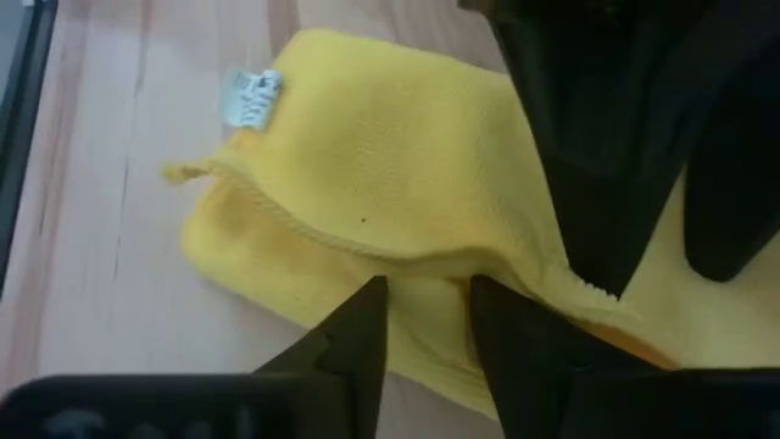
To line the gripper up with the little white tag seen at (251, 94) in its own frame, it must move 0.048 meters up.
The image puts the little white tag seen at (251, 94) at a depth of 0.154 meters.
The sideways correction needed to align the end effector with the little white tag seen at (251, 94) is 0.066 meters left.
